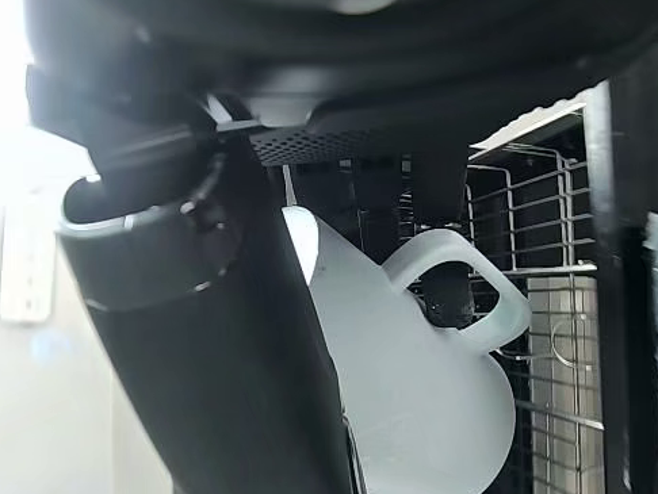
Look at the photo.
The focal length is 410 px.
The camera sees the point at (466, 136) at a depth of 3.0 in.
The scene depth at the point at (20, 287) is 25.9 in.
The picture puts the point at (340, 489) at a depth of 2.7 in.
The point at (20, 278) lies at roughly 26.0 in from the camera.
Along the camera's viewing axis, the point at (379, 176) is 5.2 in out.
